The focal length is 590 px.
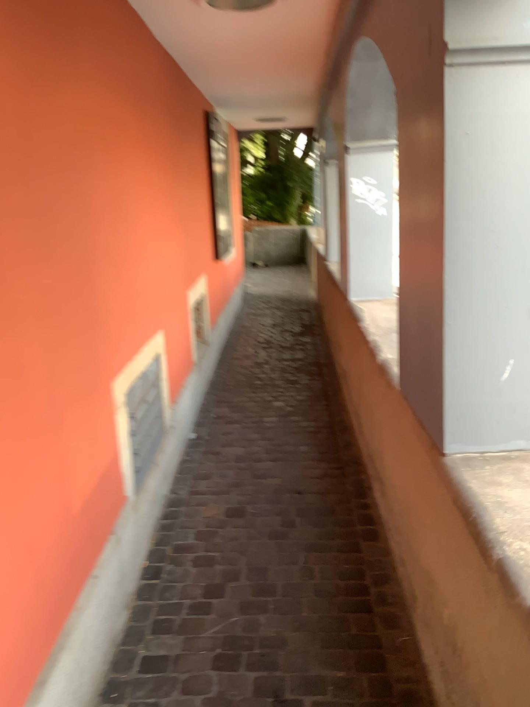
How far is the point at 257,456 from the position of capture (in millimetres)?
3246

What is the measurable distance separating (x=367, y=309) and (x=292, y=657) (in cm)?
168

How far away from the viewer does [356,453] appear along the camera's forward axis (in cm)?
312

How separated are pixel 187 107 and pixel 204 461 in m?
2.63

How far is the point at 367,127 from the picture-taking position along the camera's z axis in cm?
332

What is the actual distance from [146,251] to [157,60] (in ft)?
3.95

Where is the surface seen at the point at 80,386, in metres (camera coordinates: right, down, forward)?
(-0.56, 0.11, 1.79)

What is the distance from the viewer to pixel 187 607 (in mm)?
2082

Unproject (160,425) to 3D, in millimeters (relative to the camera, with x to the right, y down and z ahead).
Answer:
(-549, 383, 3057)

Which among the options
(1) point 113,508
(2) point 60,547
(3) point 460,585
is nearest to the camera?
(3) point 460,585

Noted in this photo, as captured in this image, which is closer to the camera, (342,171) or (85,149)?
(85,149)

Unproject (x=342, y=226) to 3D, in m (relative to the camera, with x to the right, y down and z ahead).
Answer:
(0.49, -0.80, 3.79)

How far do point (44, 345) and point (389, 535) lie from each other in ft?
4.63

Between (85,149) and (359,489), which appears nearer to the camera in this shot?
(85,149)

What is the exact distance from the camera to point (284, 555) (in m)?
2.36

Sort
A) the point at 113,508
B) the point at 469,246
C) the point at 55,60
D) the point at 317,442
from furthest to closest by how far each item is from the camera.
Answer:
the point at 317,442 > the point at 113,508 > the point at 55,60 > the point at 469,246

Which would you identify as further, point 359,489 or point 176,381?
point 176,381

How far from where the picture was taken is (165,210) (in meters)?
3.25

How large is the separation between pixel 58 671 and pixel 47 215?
1.18 metres

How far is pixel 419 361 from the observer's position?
1657mm

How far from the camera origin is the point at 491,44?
1.26m

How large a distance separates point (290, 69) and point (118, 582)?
3472 mm

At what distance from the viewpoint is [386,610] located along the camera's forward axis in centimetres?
204
